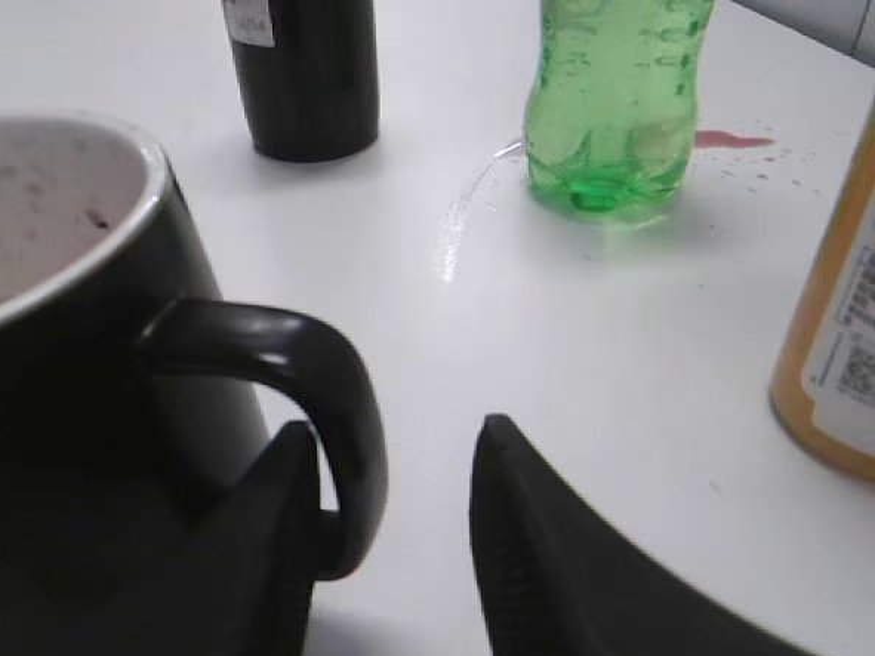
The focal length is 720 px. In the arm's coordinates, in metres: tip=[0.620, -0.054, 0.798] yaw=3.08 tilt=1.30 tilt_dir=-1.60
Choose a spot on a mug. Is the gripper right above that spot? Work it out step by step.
Mug: at (48, 339)
Going straight down, the gripper lands at: (397, 480)
Error right in the picture ≈ -0.039 m
Error up in the picture ≈ -0.005 m (measured in the arm's xy plane; from this camera angle, the point appears above the landing spot)
Picture right, in the arm's axes = (cos(yaw), sin(yaw)) = (cos(3.08), sin(3.08)) = (-0.998, 0.062)
Picture up, in the arm's axes = (-sin(yaw), cos(yaw)) = (-0.062, -0.998)
Move = error right × picture right + error up × picture up = -0.039 × (-0.998, 0.062) + (-0.005) × (-0.062, -0.998) = (0.039, 0.003) m
New position = tip + move = (0.620, -0.054) + (0.039, 0.003) = (0.659, -0.051) m
Length of the move = √(0.039² + 0.003²) = 0.039 m
Lined up (within 0.02 m)? 0.039 ≥ 0.02, so no
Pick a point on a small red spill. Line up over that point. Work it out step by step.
Small red spill: at (733, 141)
Going straight down, the gripper lands at: (397, 480)
Error right in the picture ≈ 0.133 m
Error up in the picture ≈ 0.189 m
Picture right, in the arm's axes = (cos(yaw), sin(yaw)) = (cos(3.08), sin(3.08)) = (-0.998, 0.062)
Picture up, in the arm's axes = (-sin(yaw), cos(yaw)) = (-0.062, -0.998)
Move = error right × picture right + error up × picture up = 0.133 × (-0.998, 0.062) + 0.189 × (-0.062, -0.998) = (-0.144, -0.180) m
New position = tip + move = (0.620, -0.054) + (-0.144, -0.180) = (0.476, -0.234) m
Length of the move = √((-0.144)² + (-0.180)²) = 0.231 m
Lined up already (within 0.02 m)? 0.231 ≥ 0.02, so no
